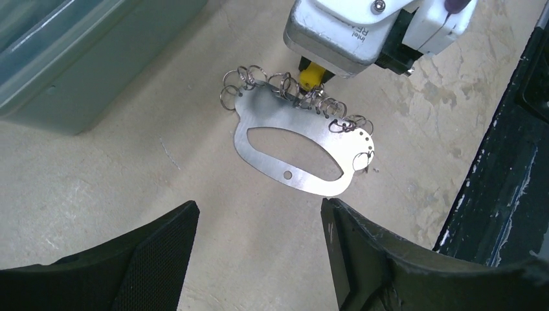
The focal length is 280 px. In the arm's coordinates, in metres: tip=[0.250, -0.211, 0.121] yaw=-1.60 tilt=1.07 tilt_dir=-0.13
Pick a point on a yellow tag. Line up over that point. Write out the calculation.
Yellow tag: at (311, 74)
Going straight down, the gripper lands at: (246, 209)
Error right in the image ≈ 0.057 m
Error up in the image ≈ 0.131 m
Image right, in the arm's axes = (cos(yaw), sin(yaw)) = (cos(-1.60), sin(-1.60)) = (-0.029, -1.000)
Image up, in the arm's axes = (-sin(yaw), cos(yaw)) = (1.000, -0.029)
Move = error right × image right + error up × image up = 0.057 × (-0.029, -1.000) + 0.131 × (1.000, -0.029) = (0.129, -0.061) m
New position = tip + move = (0.250, -0.211) + (0.129, -0.061) = (0.379, -0.272) m
Distance to move = √(0.129² + (-0.061)²) = 0.143 m
Already lined up (within 0.02 m)? 0.143 ≥ 0.02, so no
